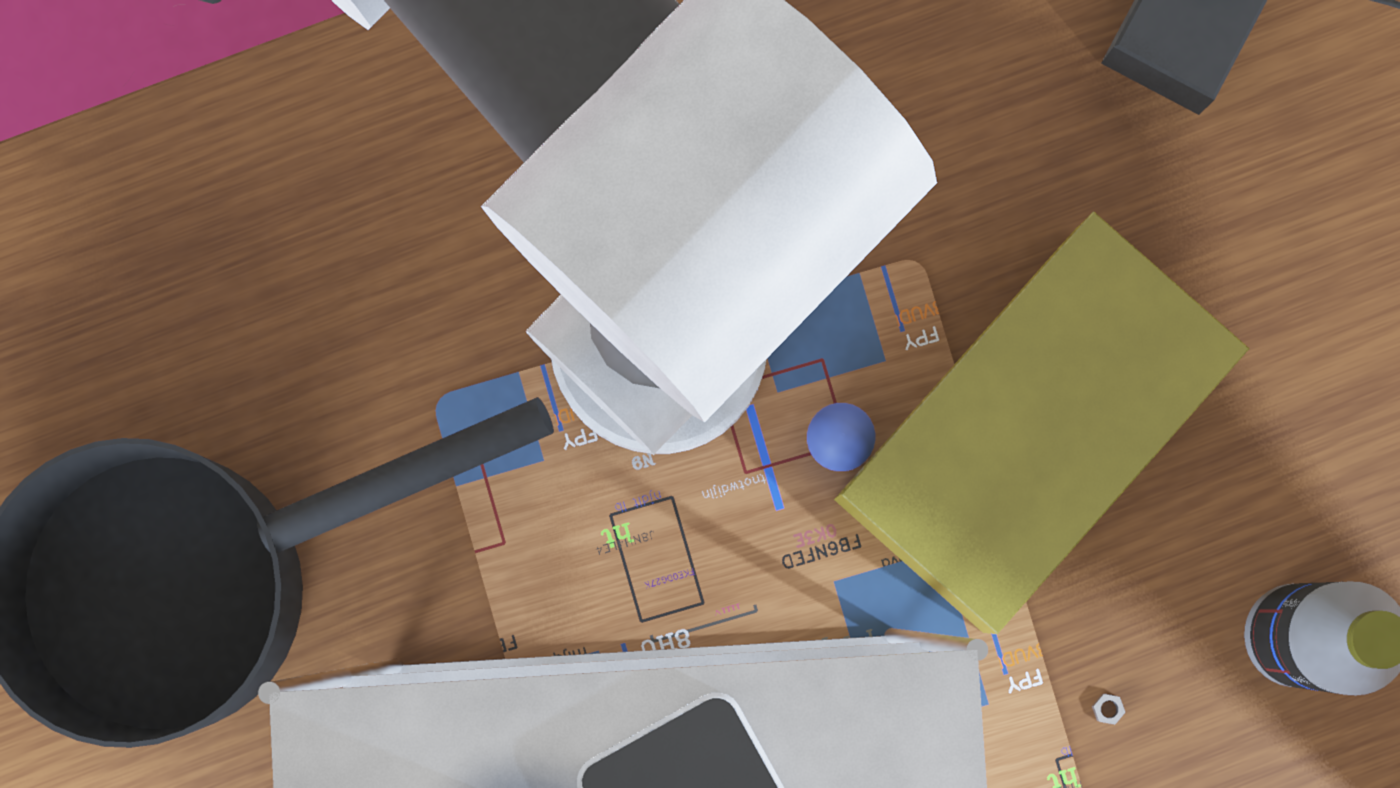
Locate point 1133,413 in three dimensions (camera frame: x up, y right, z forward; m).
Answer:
(-0.011, 0.244, 1.420)

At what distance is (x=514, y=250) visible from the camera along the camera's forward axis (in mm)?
1500

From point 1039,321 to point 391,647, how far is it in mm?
422

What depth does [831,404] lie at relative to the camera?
1.47 m

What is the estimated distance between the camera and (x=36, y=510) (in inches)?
57.03

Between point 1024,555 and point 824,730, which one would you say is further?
point 1024,555

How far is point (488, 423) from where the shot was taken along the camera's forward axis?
1374 millimetres

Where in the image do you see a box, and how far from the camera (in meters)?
(1041, 424), 1.419 meters

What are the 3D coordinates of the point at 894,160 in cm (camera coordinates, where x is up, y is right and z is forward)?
(7.0, 5.8, 75.7)

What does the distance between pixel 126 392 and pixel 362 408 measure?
0.459 ft

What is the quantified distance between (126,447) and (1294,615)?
0.65m

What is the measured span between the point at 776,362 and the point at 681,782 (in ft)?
1.66

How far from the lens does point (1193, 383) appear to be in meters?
1.42

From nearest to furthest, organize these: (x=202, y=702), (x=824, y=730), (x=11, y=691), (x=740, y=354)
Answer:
(x=740, y=354), (x=824, y=730), (x=11, y=691), (x=202, y=702)

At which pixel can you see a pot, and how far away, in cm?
(177, 577), 148.0 cm

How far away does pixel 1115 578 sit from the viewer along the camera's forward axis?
58.49 inches

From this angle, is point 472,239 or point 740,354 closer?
point 740,354

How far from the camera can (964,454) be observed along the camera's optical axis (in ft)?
4.65

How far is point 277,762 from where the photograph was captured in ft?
3.39
